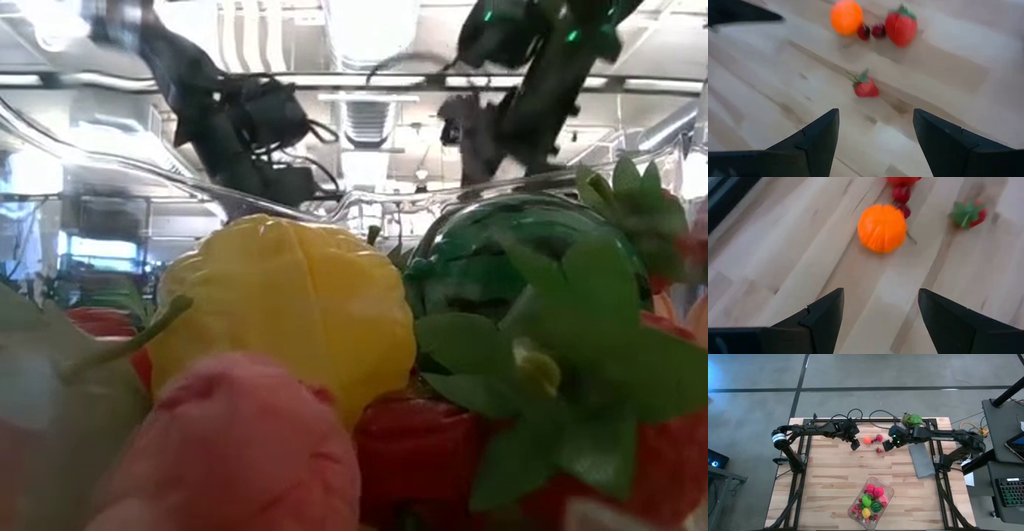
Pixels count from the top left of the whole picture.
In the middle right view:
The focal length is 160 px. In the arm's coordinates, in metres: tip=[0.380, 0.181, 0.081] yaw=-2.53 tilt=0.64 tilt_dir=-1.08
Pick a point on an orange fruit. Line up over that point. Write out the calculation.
Orange fruit: pixel (882, 227)
Spot straight below the gripper: (871, 302)
Error right in the picture ≈ 0.006 m
Error up in the picture ≈ 0.068 m
Picture right, in the arm's axes = (cos(yaw), sin(yaw)) = (cos(-2.53), sin(-2.53)) = (-0.819, -0.574)
Picture up, in the arm's axes = (-sin(yaw), cos(yaw)) = (0.574, -0.819)
Move = error right × picture right + error up × picture up = 0.006 × (-0.819, -0.574) + 0.068 × (0.574, -0.819) = (0.034, -0.059) m
Target = tip + move = (0.380, 0.181) + (0.034, -0.059) = (0.414, 0.122) m
Distance to move = √(0.034² + (-0.059)²) = 0.068 m
Lined up to begin with (within 0.02 m)? 0.068 ≥ 0.02, so no
